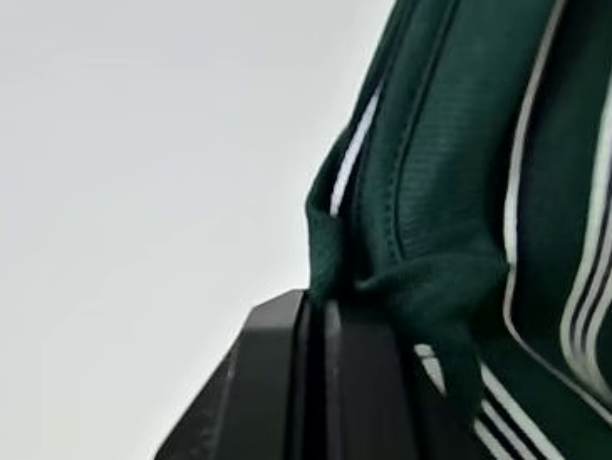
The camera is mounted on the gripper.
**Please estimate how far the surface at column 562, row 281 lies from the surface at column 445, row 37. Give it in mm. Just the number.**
71

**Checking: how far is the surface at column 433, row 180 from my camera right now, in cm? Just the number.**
9

